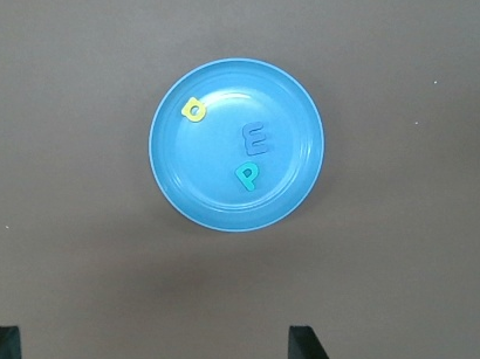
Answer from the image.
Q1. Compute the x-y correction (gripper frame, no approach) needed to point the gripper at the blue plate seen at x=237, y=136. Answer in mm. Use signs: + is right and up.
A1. [+70, +62]

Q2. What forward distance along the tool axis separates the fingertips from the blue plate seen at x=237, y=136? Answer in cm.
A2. 37.2

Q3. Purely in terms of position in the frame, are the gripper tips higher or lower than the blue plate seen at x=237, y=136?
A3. lower

